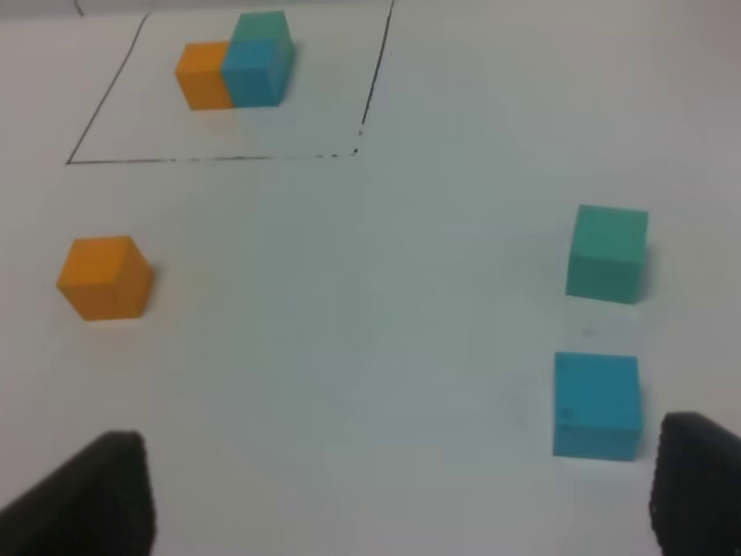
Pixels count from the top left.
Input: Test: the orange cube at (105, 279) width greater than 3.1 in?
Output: no
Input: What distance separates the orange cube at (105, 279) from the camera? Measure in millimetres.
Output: 427
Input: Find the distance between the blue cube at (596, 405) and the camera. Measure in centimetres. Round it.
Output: 34
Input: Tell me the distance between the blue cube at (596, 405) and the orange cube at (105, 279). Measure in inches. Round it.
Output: 11
